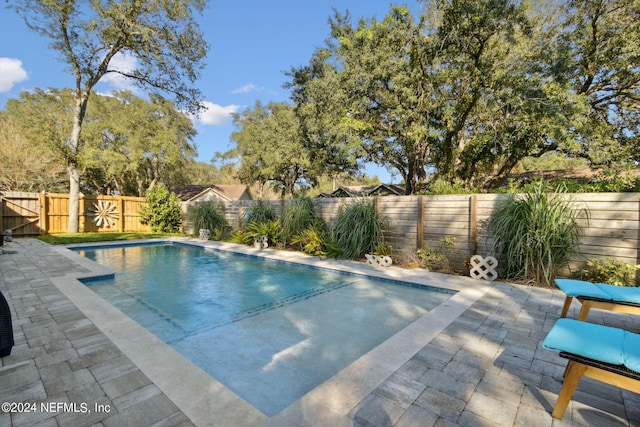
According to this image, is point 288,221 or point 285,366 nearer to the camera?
point 285,366

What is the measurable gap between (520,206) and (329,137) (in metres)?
10.6

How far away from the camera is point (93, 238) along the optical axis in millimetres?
11031

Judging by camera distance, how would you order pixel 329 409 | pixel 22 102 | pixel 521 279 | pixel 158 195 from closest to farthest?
pixel 329 409, pixel 521 279, pixel 158 195, pixel 22 102

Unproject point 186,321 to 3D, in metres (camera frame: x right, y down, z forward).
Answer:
(-1.82, 1.47, 4.00)

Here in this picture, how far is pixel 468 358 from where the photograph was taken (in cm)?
253

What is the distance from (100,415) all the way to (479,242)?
6.04 meters

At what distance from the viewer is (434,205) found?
6.40 meters

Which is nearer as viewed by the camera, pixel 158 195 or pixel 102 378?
pixel 102 378

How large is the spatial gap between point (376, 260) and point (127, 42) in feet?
46.2

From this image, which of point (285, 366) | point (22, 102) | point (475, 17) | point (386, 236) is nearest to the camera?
point (285, 366)

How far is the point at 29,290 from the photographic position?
168 inches

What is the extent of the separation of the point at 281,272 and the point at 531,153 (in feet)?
38.5

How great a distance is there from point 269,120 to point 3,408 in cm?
1970

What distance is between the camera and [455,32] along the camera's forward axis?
9711 millimetres

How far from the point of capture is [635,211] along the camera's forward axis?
4.41m

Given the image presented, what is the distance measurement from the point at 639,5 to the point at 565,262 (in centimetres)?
990

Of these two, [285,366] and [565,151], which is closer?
[285,366]

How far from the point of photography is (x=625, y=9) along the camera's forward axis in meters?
9.38

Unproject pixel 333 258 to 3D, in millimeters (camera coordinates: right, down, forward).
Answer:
(355, 1183, 7719)

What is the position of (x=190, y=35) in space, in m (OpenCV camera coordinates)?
(-5.86, -8.05, 13.28)

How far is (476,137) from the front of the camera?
12219 millimetres

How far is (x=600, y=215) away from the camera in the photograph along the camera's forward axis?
185 inches
